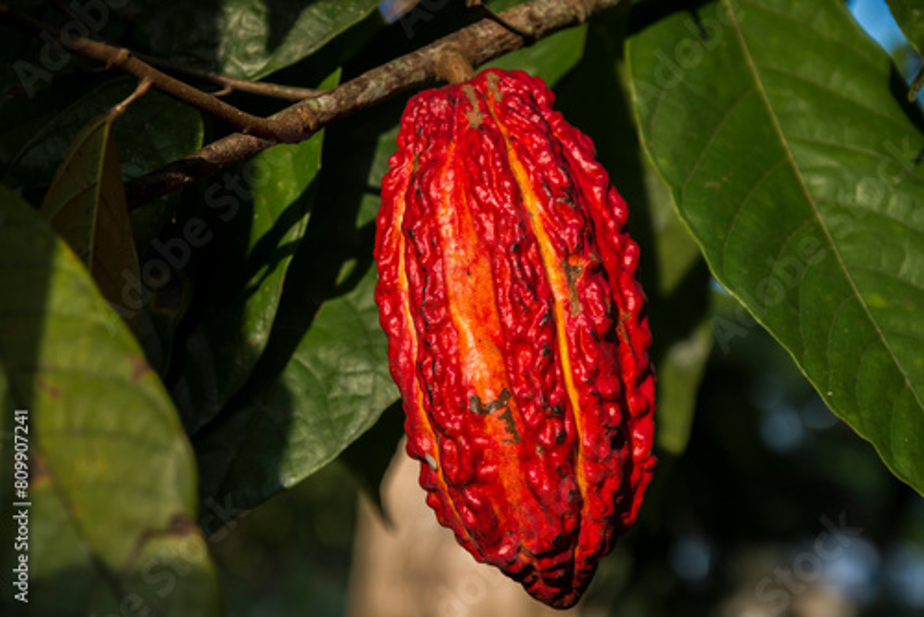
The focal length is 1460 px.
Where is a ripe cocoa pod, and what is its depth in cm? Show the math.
Position in the image: (516, 329)
Endpoints: (475, 78), (564, 606)
Span in pixels = √((564 − 475)² + (606 − 78)²) = 535 px
Physical span ≈ 17.5 cm
Distance = focal length × physical span ÷ span in pixels = 1460 × 17.5 ÷ 535 = 47.8 cm
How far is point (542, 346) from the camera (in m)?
0.47
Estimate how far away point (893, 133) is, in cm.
57.9
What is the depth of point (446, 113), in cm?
49.4
